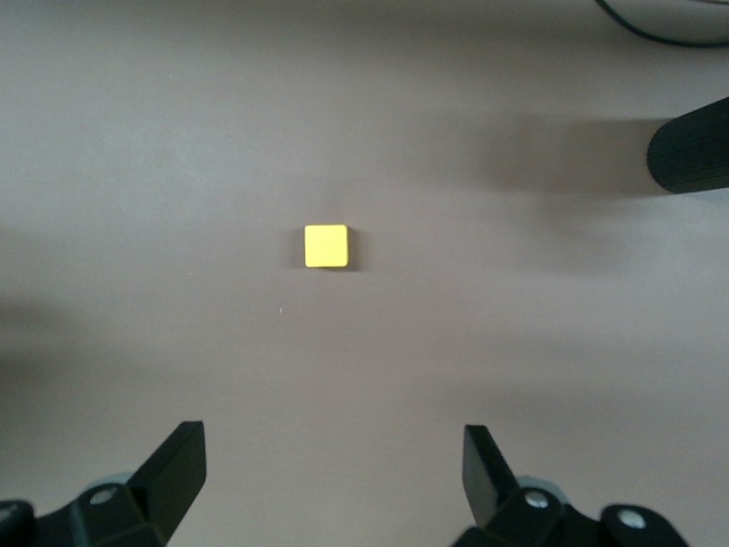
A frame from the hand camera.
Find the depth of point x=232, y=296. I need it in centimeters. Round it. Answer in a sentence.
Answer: In camera coordinates, point x=232, y=296 has a depth of 59 centimeters.
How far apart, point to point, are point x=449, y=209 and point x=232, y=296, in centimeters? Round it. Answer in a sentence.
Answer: The Euclidean distance from point x=449, y=209 to point x=232, y=296 measures 31 centimeters.
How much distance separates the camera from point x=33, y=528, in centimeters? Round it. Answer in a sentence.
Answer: The camera sees point x=33, y=528 at a depth of 10 centimeters.
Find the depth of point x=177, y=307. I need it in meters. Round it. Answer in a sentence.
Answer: Relative to the camera, point x=177, y=307 sits at a depth of 0.60 meters.
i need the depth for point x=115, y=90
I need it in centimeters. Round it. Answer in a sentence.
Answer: The estimated depth of point x=115, y=90 from the camera is 57 centimeters.
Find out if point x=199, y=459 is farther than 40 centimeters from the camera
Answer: No.
